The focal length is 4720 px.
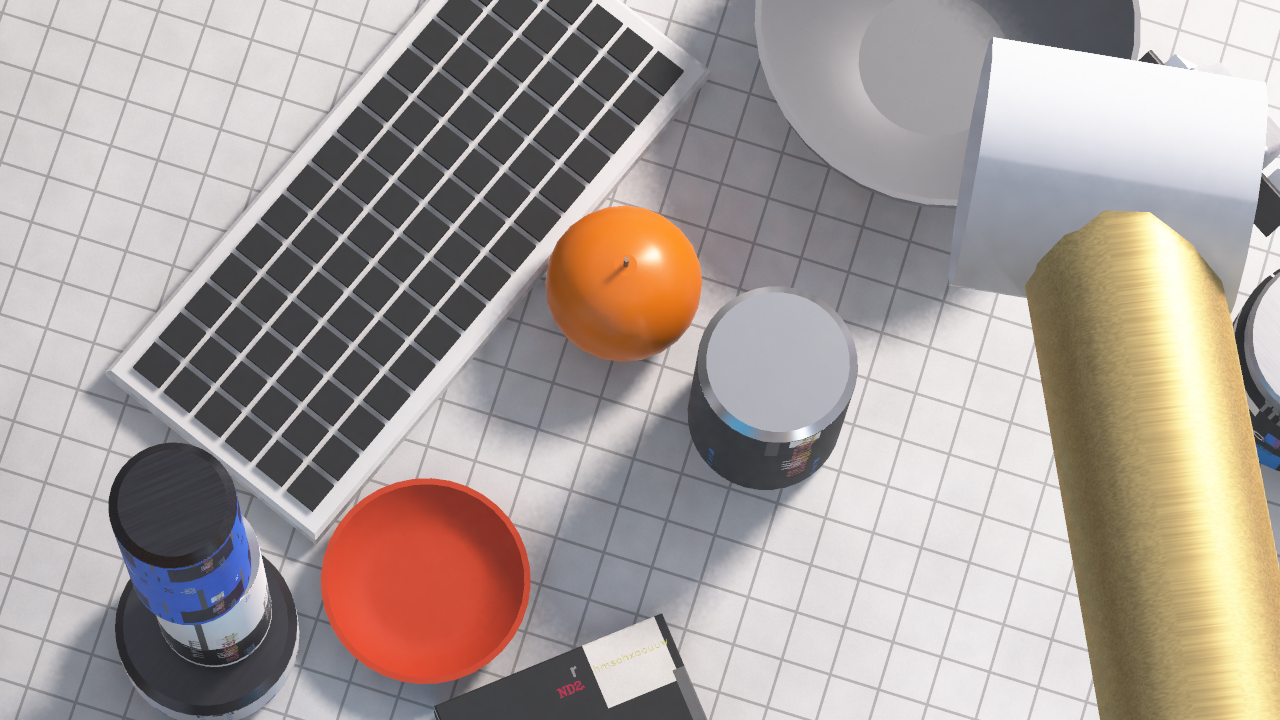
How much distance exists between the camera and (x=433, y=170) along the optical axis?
227.5 centimetres

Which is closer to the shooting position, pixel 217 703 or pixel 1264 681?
pixel 1264 681

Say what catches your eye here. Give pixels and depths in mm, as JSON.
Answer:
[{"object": "can", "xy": [771, 387], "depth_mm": 2159}, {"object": "keyboard", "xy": [402, 240], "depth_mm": 2267}]

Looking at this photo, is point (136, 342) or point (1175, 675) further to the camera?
point (136, 342)

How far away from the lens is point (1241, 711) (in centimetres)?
155.6

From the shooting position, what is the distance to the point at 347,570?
7.331 feet

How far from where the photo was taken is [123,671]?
2.229 m

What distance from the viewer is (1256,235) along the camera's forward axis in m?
2.299

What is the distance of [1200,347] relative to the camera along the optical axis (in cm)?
161.9

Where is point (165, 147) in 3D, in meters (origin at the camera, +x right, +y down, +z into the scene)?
(-0.230, -0.103, 2.291)

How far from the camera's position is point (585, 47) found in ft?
7.523

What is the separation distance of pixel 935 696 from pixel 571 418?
21.9 cm

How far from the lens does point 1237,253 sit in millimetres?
1639

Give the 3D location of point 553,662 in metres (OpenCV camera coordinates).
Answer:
(-0.041, 0.142, 2.211)

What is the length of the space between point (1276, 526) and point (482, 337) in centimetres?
39.2

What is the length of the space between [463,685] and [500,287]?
192mm

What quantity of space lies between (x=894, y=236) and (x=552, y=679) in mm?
280
